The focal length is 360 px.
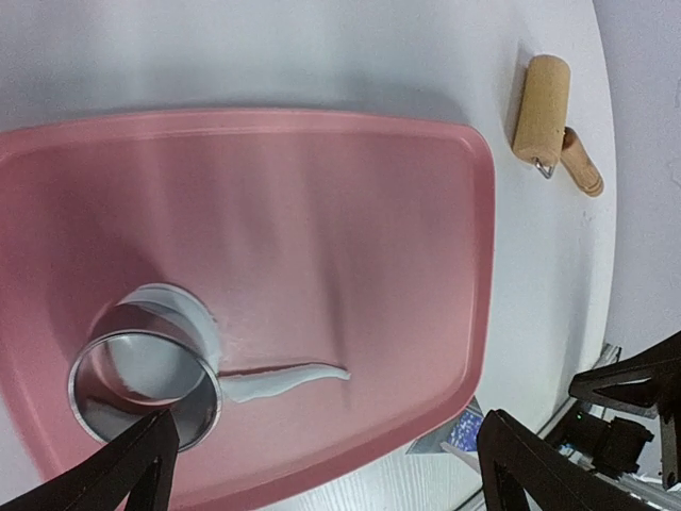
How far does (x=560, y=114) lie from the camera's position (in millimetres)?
239

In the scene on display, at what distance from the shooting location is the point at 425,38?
0.207m

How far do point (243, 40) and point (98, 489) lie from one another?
18.0 cm

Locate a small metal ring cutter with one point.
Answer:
(144, 383)

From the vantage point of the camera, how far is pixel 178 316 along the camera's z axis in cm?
14.8

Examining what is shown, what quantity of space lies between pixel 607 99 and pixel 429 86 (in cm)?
39.8

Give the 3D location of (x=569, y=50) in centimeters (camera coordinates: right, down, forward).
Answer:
(28.0, -23.3, 31.8)

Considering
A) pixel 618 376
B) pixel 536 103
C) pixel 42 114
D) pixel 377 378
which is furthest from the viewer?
pixel 536 103

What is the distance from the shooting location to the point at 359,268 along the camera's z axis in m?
0.203

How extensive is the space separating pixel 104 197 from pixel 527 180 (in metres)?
0.313

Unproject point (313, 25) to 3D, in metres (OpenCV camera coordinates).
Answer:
(-0.010, -0.119, 0.168)

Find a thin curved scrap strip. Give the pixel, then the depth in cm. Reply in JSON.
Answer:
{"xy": [285, 379], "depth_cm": 18.7}

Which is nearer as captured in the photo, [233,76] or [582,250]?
[233,76]

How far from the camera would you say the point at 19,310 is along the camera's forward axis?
0.117m

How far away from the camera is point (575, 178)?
13.06 inches

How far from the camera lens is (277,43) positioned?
0.161 meters

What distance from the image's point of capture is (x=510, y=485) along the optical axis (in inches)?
3.00

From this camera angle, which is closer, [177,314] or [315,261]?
[177,314]

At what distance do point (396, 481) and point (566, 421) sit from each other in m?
0.362
